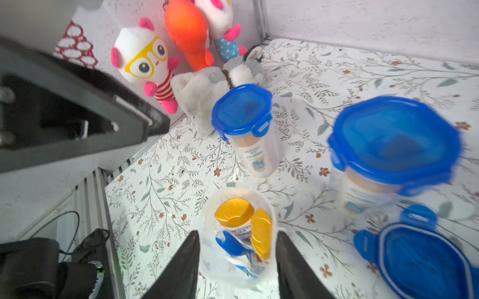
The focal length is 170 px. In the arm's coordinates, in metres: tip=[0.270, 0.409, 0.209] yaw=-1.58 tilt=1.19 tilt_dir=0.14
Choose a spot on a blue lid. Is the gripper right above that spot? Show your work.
Blue lid: at (426, 269)
Going straight down, the gripper lands at: (264, 260)
Offset right in the image ~ 0.162 m
Offset up in the image ~ 0.002 m
Image right, in the arm's axes = (cos(yaw), sin(yaw)) = (cos(-1.58), sin(-1.58)) = (-0.009, -1.000)
Image up, in the arm's axes = (-sin(yaw), cos(yaw)) = (1.000, -0.009)
Move = offset right * image right + offset up * image up = 0.162 * (-0.009, -1.000) + 0.002 * (1.000, -0.009) = (0.001, -0.162) m
New position = tip + move = (0.270, 0.409) + (0.001, -0.162) = (0.271, 0.247) m
Distance to move = sqrt(0.001**2 + (-0.162)**2) = 0.162 m
Lined up (within 0.02 m)? 0.162 >= 0.02, so no
